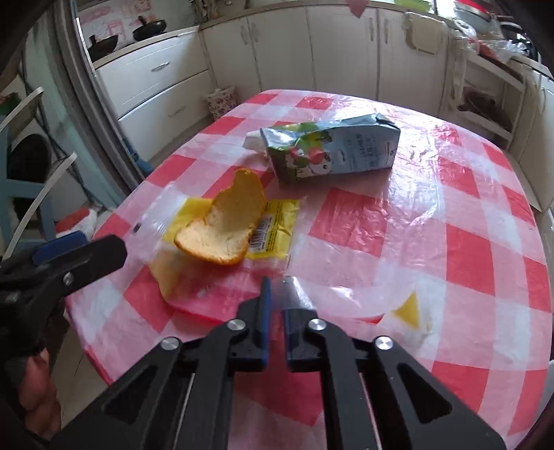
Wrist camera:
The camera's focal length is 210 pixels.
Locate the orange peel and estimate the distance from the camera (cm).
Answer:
(225,225), 15.5 cm
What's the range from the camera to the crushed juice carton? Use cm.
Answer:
About 16.6 cm
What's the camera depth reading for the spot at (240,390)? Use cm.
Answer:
About 9.2 cm
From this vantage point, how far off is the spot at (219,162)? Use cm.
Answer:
About 22.7 cm
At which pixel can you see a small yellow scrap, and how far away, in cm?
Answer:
(409,307), 10.8 cm
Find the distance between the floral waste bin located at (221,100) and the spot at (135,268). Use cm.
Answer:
About 136.9 cm
